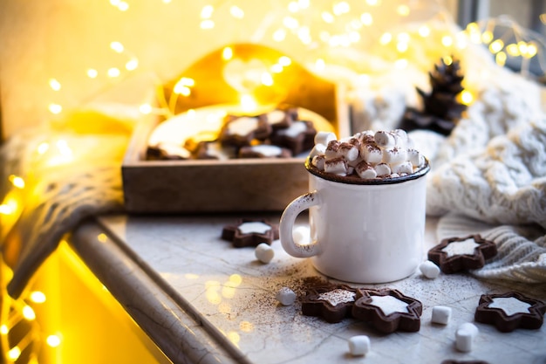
<question>Tell me the width of the white enamel mug in the real world. Give it in inches. Format: JSON</question>
<answer>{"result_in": 2.9}</answer>
<question>What's the overall length of the white enamel mug in inches? Format: JSON</question>
<answer>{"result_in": 4.1}</answer>
<question>What would the star cookie with white icing at pixel (x=388, y=310) measure tip to tip in inches? Format: JSON</question>
<answer>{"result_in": 1.8}</answer>
<question>How long is the mug handle from one end to the other in inches? Format: JSON</question>
<answer>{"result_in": 1.8}</answer>
